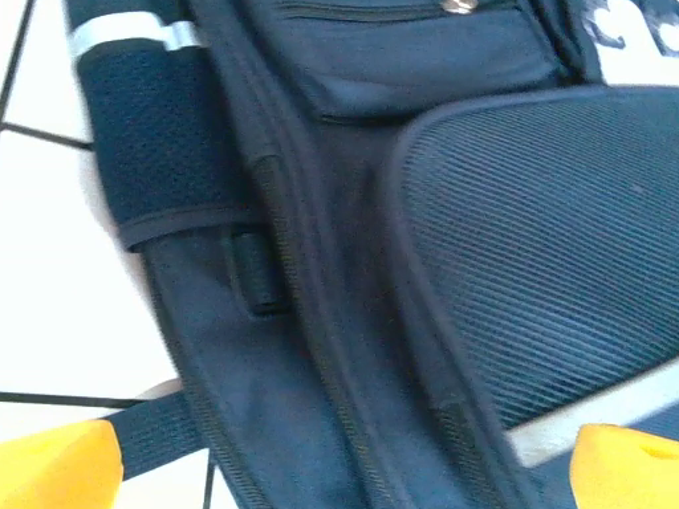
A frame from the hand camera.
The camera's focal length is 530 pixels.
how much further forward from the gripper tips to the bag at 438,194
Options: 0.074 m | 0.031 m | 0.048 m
0.074 m
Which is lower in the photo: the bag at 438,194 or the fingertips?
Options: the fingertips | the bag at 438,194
the fingertips
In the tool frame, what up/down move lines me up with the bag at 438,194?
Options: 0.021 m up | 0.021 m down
0.021 m up
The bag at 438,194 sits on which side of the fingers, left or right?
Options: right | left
right
